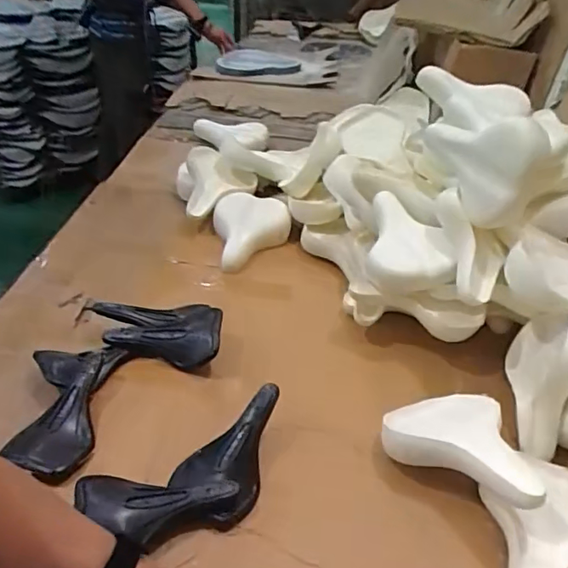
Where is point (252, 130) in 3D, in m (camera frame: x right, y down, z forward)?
(-0.111, -0.533, 1.839)

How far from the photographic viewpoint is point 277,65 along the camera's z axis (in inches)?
100.25

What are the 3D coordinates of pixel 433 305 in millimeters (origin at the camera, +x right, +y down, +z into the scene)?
(286, 42, 1015)

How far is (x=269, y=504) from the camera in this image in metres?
0.770

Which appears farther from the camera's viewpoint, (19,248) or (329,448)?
(19,248)

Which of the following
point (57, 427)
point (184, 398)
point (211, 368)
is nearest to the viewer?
point (57, 427)

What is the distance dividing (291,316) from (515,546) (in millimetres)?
591

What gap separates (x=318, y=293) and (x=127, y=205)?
65.7cm

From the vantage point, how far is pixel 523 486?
2.299 ft

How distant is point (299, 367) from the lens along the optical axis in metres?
1.021

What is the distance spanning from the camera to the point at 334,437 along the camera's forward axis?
88.3 centimetres

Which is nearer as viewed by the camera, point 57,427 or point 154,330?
point 57,427

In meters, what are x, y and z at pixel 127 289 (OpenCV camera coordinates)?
(-0.349, 0.012, 1.185)

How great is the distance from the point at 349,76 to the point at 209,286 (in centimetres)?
163.9

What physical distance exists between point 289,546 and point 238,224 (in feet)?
2.773

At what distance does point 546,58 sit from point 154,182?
1286 mm

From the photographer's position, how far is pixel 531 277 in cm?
91.8

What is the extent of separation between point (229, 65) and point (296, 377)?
196.8cm

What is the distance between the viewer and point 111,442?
0.839m

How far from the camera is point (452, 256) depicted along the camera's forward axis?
998 mm

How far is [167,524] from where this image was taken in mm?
703

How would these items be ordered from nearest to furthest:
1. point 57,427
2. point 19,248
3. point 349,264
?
point 57,427 < point 349,264 < point 19,248

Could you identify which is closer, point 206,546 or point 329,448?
point 206,546
